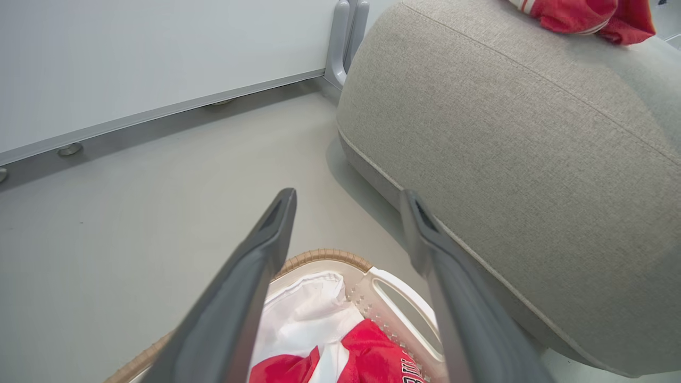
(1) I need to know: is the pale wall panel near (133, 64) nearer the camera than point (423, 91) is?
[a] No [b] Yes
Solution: [a] No
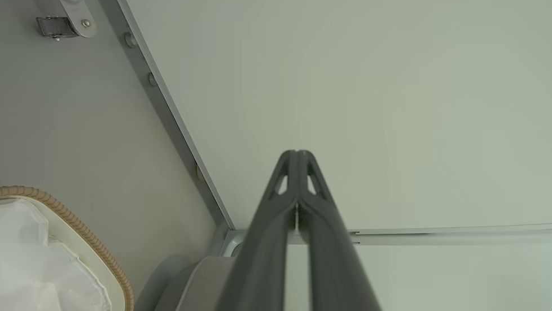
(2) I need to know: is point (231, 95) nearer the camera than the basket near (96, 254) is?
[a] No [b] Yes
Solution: [a] No
